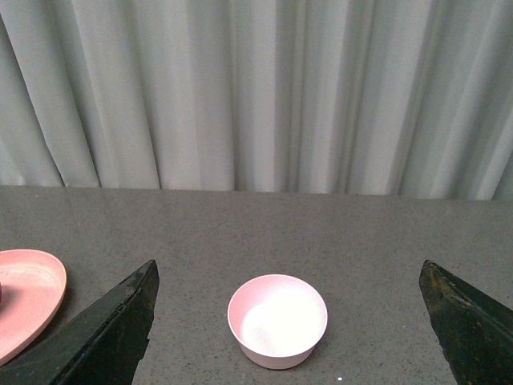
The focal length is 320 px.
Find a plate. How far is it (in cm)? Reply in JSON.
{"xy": [33, 276], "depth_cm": 49.3}
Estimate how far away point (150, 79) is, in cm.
62.5
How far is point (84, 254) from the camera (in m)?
0.545
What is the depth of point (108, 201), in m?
0.695
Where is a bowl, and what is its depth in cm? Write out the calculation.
Position in the image: (276, 312)
Endpoints: (235, 292), (314, 345)
Size in pixels = sqrt((314 - 235)^2 + (345 - 292)^2) = 95 px
Actual size ≈ 11.8 cm
Distance = focal length * actual size / size in pixels = 320 * 11.8 / 95 = 39.7 cm
